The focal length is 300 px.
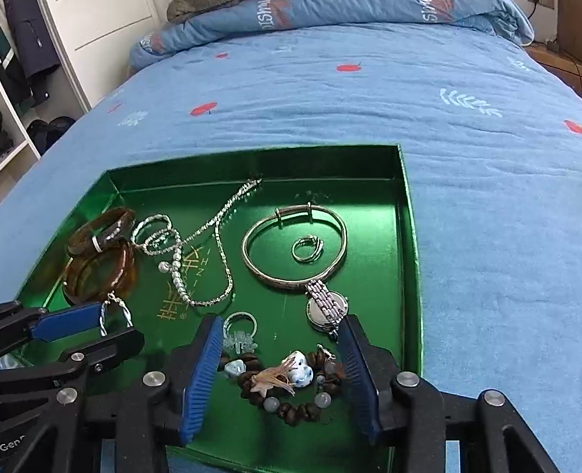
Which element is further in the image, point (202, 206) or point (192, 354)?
point (202, 206)

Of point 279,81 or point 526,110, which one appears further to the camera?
point 279,81

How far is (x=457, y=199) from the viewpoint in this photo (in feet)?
0.698

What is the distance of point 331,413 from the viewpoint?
0.129 metres

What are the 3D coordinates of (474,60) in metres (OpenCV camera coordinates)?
(0.385, -0.366, 0.468)

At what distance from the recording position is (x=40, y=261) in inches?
8.05

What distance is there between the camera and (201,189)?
0.269 meters

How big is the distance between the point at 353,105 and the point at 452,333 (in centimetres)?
30.0

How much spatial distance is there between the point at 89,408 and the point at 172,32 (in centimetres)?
127.4

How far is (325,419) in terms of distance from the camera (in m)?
0.127

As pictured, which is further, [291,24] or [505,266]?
[291,24]

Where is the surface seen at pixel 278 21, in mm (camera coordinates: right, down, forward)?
(-36, -722, 836)

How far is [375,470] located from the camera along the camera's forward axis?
10.4cm

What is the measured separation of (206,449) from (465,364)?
141 mm

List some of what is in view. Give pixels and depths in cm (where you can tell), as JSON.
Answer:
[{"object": "brown beaded bracelet", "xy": [288, 391]}, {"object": "silver bangle", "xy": [296, 251]}, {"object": "pearl-and-chain necklace", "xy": [200, 260]}, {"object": "ring", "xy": [240, 324]}, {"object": "silver watch", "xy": [325, 307], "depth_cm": 16.0}]

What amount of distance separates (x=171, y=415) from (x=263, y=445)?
0.082 m

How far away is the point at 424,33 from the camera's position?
2.103 ft

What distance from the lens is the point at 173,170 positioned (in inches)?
10.62
